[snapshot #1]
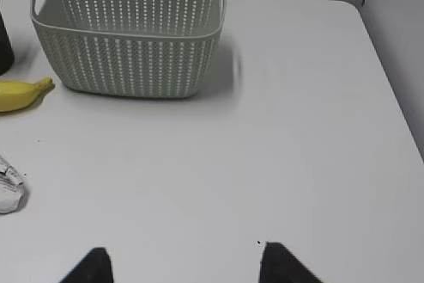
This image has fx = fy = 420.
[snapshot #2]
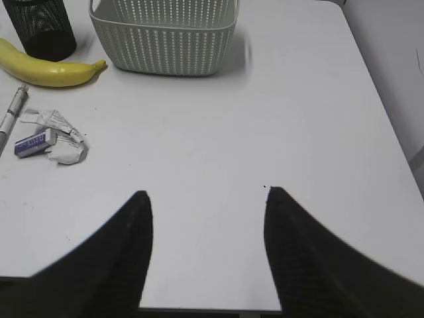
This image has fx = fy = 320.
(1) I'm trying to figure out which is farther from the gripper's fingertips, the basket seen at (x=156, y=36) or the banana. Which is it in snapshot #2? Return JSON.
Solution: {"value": "banana"}
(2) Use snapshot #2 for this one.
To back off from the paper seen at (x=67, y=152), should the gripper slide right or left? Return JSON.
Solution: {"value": "right"}
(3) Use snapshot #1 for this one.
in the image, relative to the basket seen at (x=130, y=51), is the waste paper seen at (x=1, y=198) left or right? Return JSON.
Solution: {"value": "left"}
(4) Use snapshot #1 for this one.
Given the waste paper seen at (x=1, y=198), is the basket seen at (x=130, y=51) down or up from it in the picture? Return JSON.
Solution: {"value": "up"}
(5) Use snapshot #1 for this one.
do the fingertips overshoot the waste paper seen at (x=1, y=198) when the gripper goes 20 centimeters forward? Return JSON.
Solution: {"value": false}
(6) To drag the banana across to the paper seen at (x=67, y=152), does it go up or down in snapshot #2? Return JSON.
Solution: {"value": "down"}
